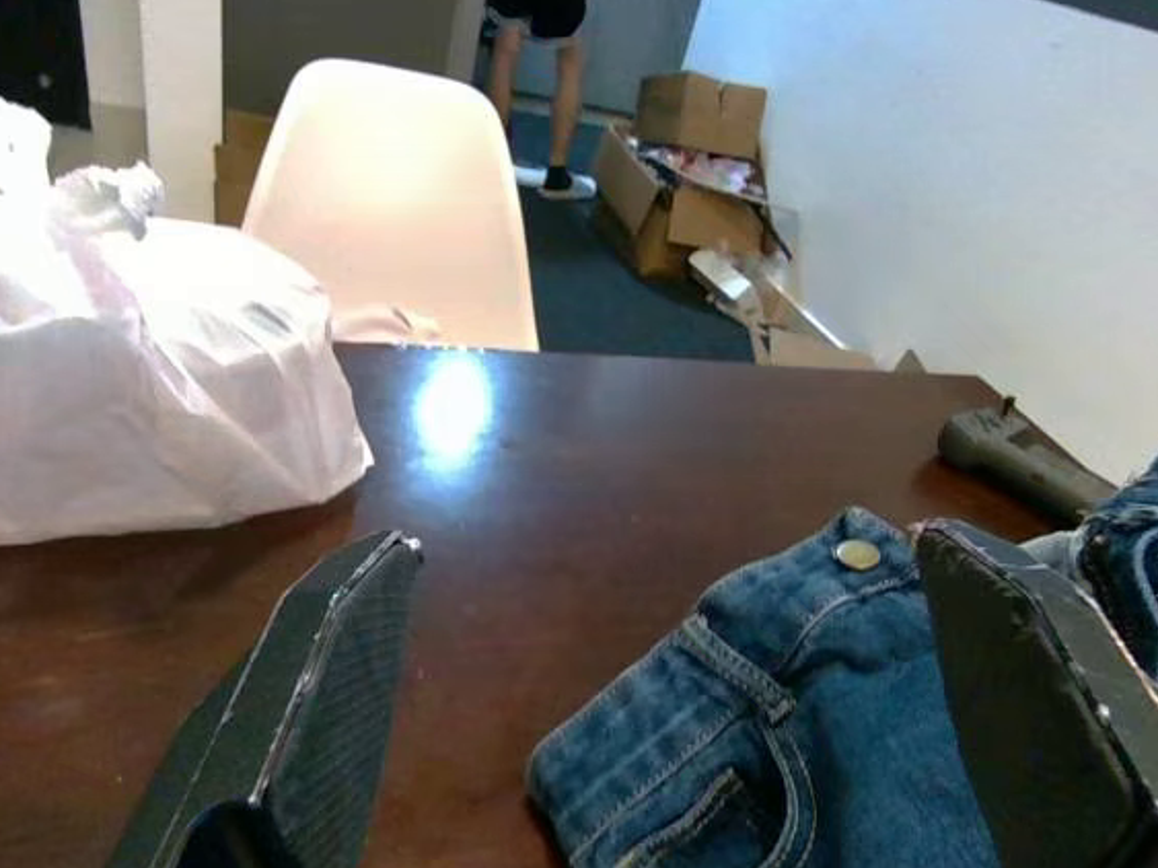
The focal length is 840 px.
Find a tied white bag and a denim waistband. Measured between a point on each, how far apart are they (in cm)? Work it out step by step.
Tied white bag: pixel (151, 383), depth ≈ 34.8 cm
Denim waistband: pixel (727, 665), depth ≈ 33.3 cm
Offset across the image ≈ 26.4 cm
Depth offset = 34.8 − 33.3 = 1.5 cm
Total distance = √(offset across the image² + depth offset²) = √(26.4² + 1.5²) = 26.4 cm
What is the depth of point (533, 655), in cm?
40.7
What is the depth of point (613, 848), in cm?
30.8
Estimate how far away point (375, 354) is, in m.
0.591
